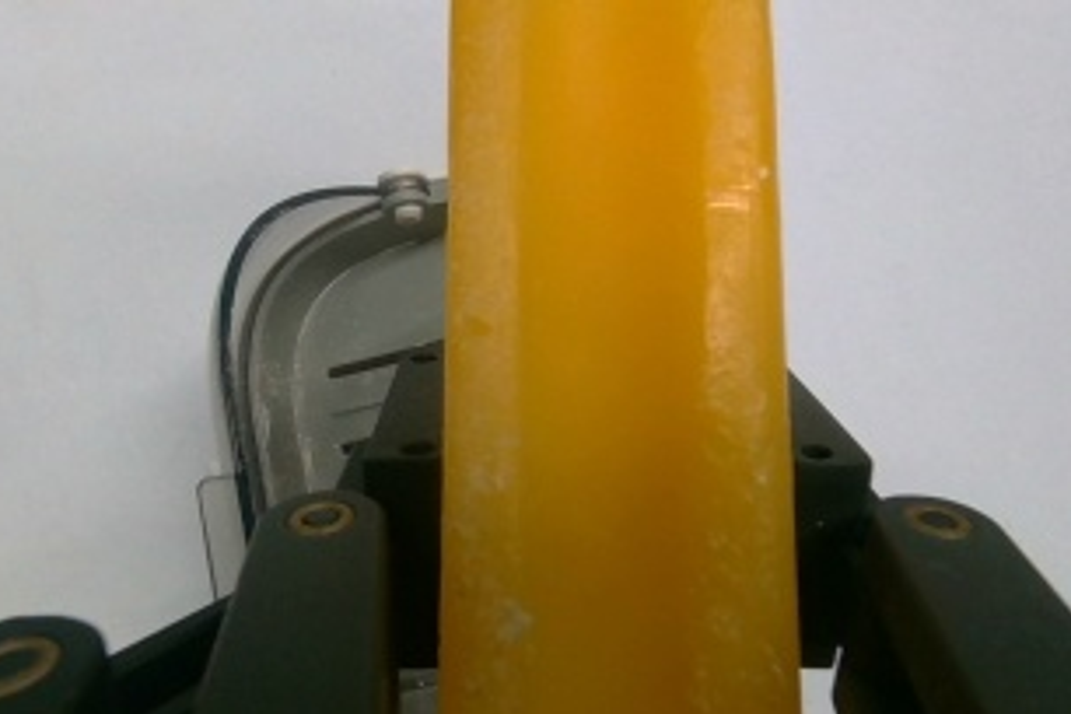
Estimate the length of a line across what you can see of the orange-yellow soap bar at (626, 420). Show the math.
True span ≈ 3.4 cm
Opposite edges: (446, 420), (785, 420)
Apparent span = 785 − 446 = 339 px
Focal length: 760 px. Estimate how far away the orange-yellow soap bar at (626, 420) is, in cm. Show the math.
Distance = focal length × true span ÷ apparent span = 760 × 3.4 ÷ 339 = 7.6 cm
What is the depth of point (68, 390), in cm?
17.4
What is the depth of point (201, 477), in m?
0.177
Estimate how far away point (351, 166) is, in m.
0.196
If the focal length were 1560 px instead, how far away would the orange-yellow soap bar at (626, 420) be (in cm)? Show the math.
Distance = focal length × true span ÷ apparent span = 1560 × 3.4 ÷ 339 = 15.6 cm
